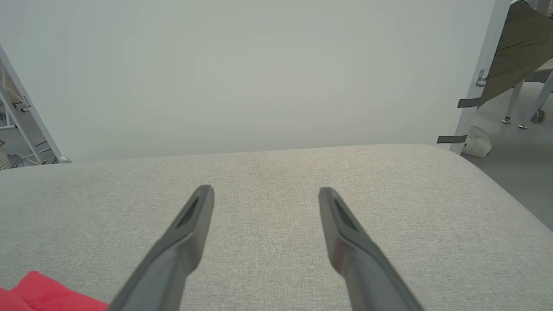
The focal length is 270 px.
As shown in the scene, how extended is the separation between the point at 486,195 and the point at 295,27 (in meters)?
0.457

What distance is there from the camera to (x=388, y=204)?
36.5 cm

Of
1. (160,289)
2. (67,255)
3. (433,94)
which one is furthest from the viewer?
(433,94)

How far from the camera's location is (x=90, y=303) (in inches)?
9.58

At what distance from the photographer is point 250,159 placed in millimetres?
497

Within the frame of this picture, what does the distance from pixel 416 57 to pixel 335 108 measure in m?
0.195

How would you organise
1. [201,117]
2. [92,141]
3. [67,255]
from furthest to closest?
1. [92,141]
2. [201,117]
3. [67,255]

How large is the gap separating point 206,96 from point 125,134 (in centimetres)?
29.8

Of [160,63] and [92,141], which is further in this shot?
[92,141]

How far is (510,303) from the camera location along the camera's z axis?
247mm

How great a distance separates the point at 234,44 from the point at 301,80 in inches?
6.83

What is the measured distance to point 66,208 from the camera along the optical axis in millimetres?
383

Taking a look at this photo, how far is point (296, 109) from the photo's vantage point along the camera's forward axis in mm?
673

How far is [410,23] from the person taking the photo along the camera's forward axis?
55.4cm

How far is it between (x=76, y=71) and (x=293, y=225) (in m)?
0.719

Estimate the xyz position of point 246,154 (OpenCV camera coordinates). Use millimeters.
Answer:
(-59, -1, 522)

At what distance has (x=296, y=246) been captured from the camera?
1.000ft

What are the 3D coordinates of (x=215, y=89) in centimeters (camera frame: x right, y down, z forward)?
(-15.4, -16.4, 66.2)

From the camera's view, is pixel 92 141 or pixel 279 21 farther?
pixel 92 141

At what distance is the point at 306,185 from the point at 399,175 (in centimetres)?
14.8

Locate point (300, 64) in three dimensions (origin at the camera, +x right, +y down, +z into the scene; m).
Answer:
(0.054, -0.206, 0.614)

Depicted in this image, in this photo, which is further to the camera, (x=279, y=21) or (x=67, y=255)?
(x=279, y=21)

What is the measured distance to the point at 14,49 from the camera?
644 millimetres
